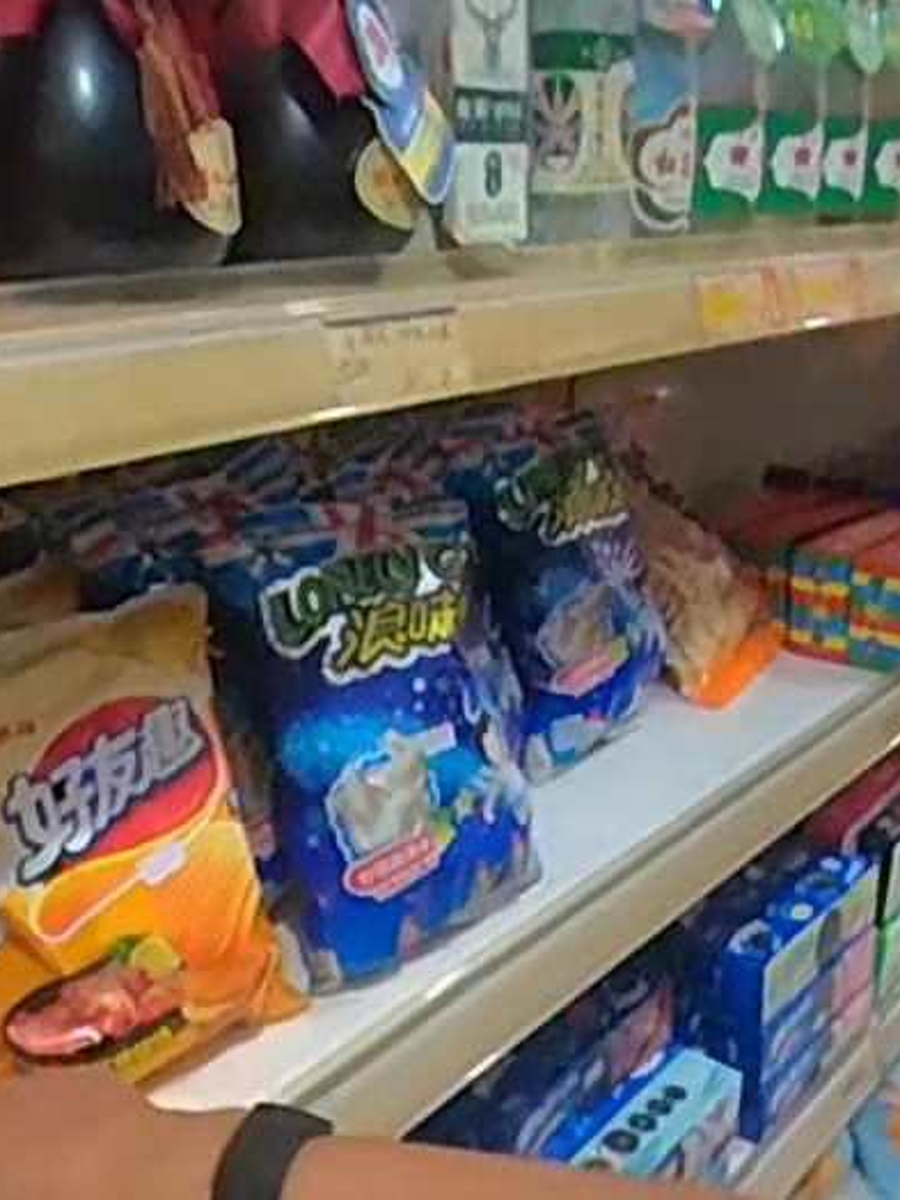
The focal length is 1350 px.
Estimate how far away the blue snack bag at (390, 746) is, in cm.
69.9
